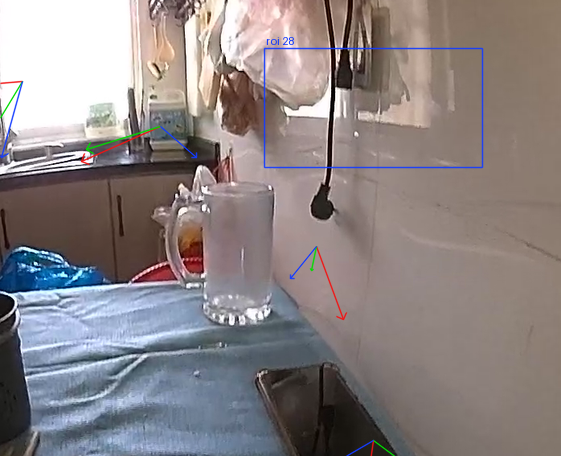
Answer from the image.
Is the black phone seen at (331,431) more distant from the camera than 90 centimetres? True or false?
false
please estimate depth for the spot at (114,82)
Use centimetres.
198.2 centimetres
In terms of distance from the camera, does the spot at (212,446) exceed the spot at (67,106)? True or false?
false
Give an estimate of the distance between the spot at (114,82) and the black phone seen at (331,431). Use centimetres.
194.7 centimetres
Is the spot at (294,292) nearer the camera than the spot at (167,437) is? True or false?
false
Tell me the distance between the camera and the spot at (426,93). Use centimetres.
54.7 centimetres
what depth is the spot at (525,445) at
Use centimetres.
39.1 centimetres
